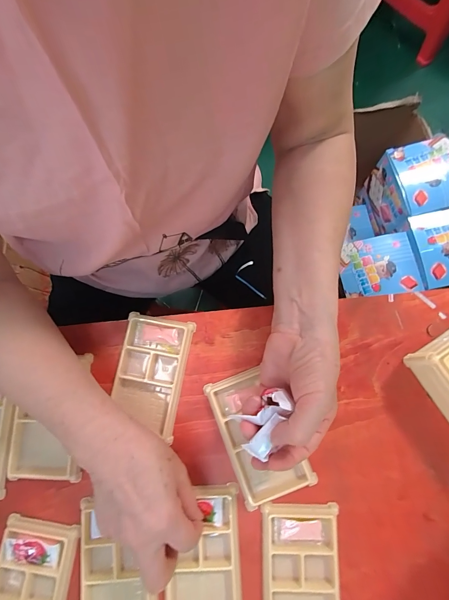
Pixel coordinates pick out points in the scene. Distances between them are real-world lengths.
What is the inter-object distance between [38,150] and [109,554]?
0.386 m

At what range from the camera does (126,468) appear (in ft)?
0.816

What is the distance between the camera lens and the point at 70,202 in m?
0.250

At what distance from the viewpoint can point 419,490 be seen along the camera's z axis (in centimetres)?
30.0

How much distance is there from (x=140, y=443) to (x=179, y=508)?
66mm

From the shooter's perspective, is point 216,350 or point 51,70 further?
point 216,350

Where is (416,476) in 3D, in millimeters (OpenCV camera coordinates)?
(208, 191, 303)

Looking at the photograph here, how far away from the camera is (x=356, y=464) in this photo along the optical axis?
1.009 ft

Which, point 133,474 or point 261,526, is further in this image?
point 261,526

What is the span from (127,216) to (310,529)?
0.354 meters

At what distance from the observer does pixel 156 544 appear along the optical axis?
0.238 metres

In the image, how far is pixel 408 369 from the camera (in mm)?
331

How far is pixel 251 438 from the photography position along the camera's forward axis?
0.258m

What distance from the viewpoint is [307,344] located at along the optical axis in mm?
253

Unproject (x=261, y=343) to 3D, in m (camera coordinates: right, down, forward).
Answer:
(0.044, 0.052, 0.347)

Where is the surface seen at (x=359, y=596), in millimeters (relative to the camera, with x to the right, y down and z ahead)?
(139, 305, 283)

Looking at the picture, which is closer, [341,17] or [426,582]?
[341,17]

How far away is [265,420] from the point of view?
249 millimetres

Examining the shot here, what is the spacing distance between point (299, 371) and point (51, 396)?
218 millimetres

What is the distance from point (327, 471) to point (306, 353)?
0.158 m

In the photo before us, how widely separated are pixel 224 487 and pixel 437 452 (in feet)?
0.773

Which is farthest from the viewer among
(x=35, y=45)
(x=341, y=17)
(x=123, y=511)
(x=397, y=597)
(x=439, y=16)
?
(x=439, y=16)

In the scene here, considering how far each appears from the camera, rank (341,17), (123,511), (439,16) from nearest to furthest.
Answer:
1. (341,17)
2. (123,511)
3. (439,16)
